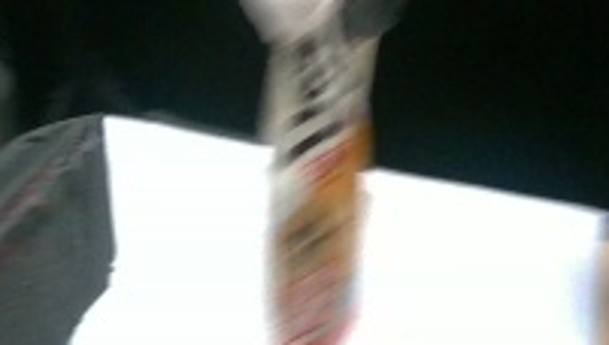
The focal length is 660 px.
(1) closest to cam between the spot at pixel (352, 216) and the spot at pixel (192, 186)?
A) the spot at pixel (192, 186)
B) the spot at pixel (352, 216)
Solution: B
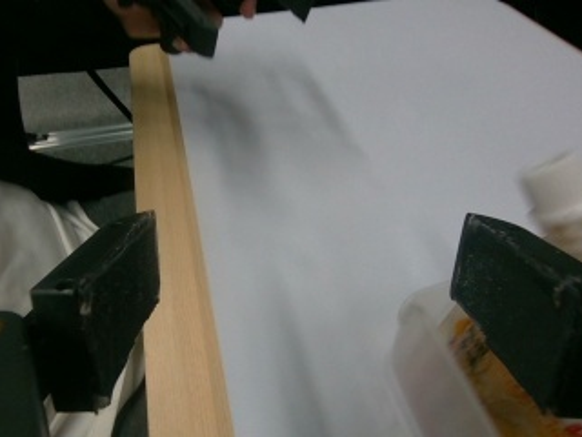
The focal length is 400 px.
(2) closest to cam between the spot at pixel (421, 405) and the spot at pixel (57, 345)?
A) the spot at pixel (421, 405)
B) the spot at pixel (57, 345)
Solution: B
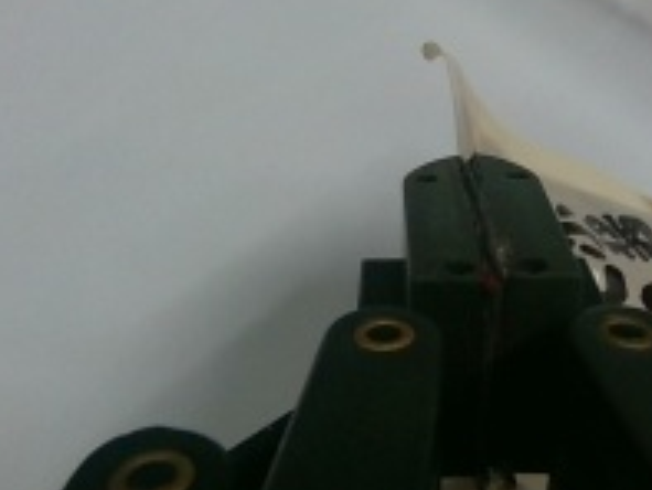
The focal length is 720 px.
(3) closest to cam between the spot at pixel (114, 226) and the spot at pixel (418, 24)?
A) the spot at pixel (114, 226)
B) the spot at pixel (418, 24)
Solution: A
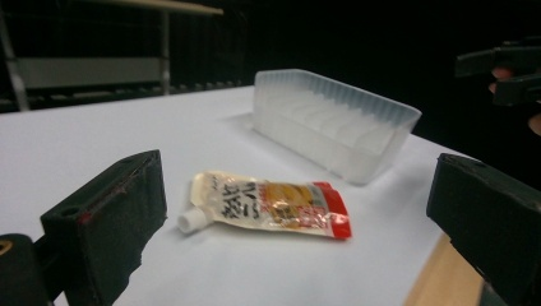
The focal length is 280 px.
(4) closest to cam between the spot at pixel (144, 18) and the spot at pixel (36, 144)?
A) the spot at pixel (144, 18)
B) the spot at pixel (36, 144)
Solution: B
